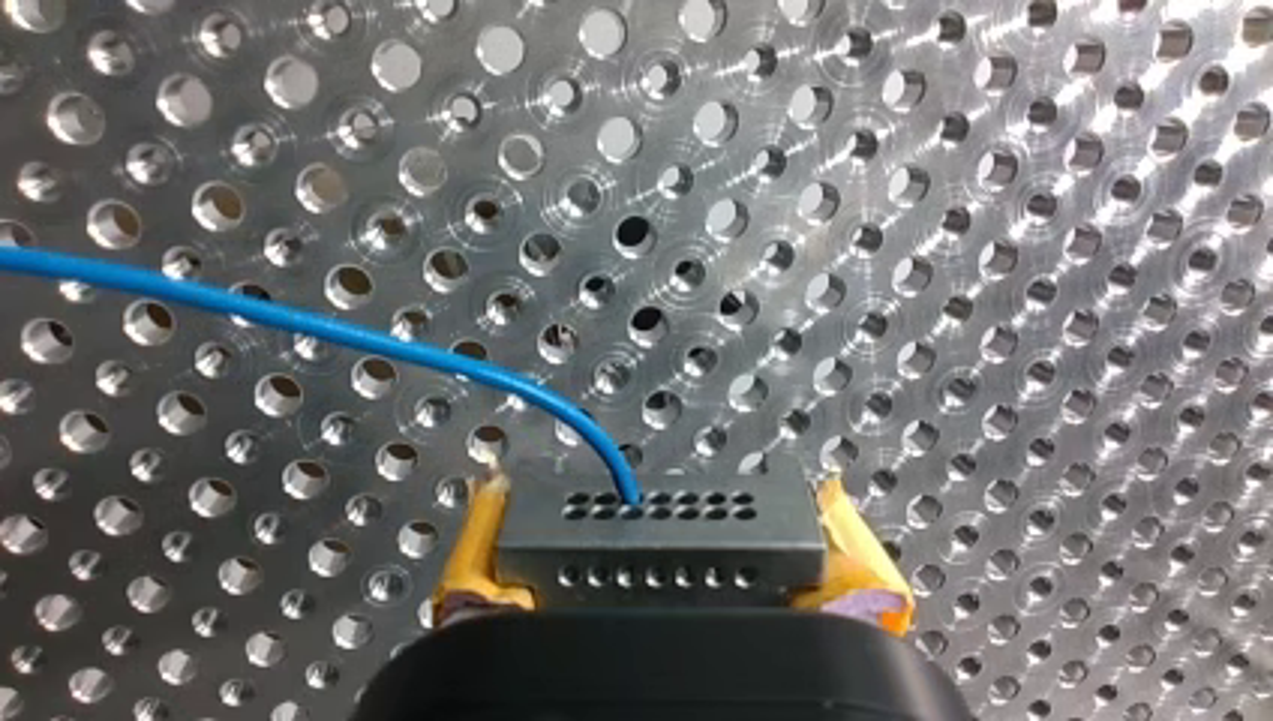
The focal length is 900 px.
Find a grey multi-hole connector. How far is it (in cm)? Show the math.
Location: (719, 545)
Endpoints: (499, 539), (821, 539)
Apparent size = 821 - 499 = 322 px
Physical size ≈ 4.0 cm
Depth = focal length * physical size / apparent size = 900 * 4.0 / 322 = 11.2 cm
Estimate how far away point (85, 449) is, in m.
0.190
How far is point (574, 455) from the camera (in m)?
0.206
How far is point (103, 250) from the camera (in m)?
0.177
